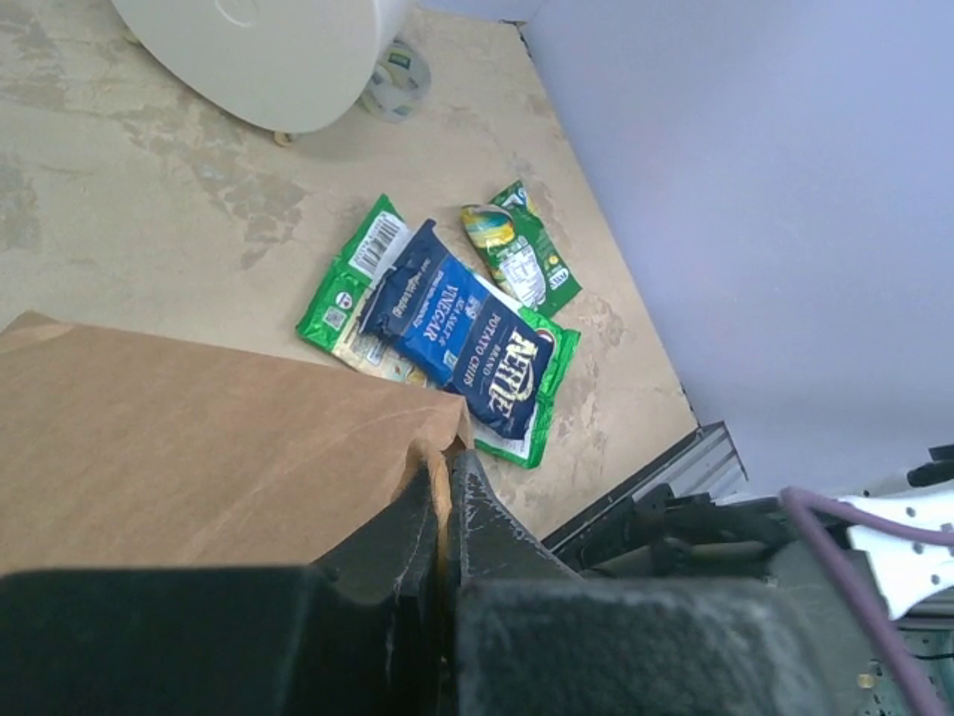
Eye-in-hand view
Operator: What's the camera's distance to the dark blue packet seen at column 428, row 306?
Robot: Approximately 0.581 m.
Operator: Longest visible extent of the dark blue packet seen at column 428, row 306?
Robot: Approximately 0.207 m.
